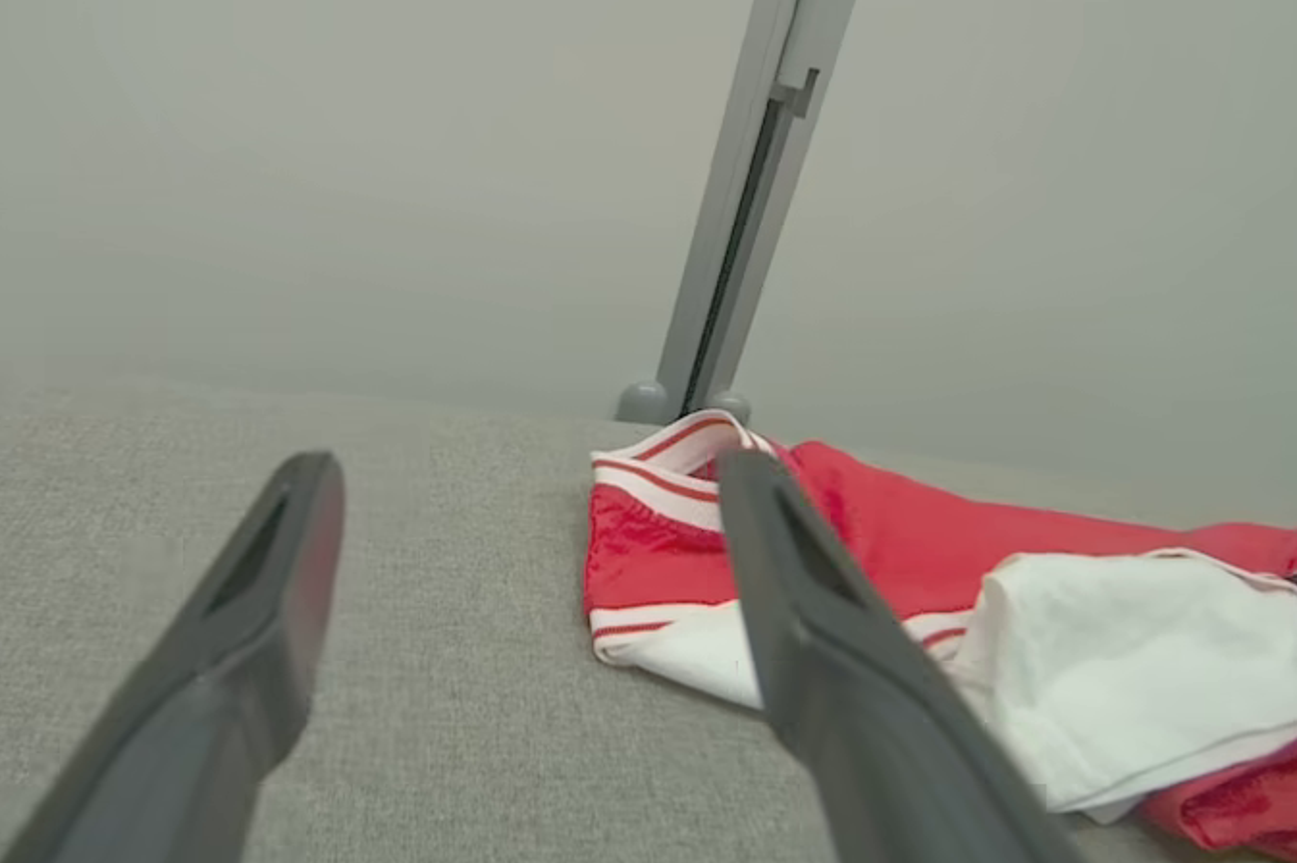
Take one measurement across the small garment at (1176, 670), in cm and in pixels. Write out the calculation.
Physical span ≈ 6.1 cm
Endpoints: (1130, 557), (1217, 771)
Span in the image = sqrt((1217 - 1130)^2 + (771 - 557)^2) = 231 px
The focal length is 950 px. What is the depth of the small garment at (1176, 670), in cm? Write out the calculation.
Distance from the camera = focal length * physical span / span in the image = 950 * 6.1 / 231 = 25.1 cm
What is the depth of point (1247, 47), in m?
0.692
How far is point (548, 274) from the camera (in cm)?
72.5
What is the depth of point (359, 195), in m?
0.679
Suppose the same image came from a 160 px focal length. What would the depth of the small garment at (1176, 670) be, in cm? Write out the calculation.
Distance from the camera = focal length * physical span / span in the image = 160 * 6.1 / 231 = 4.2 cm
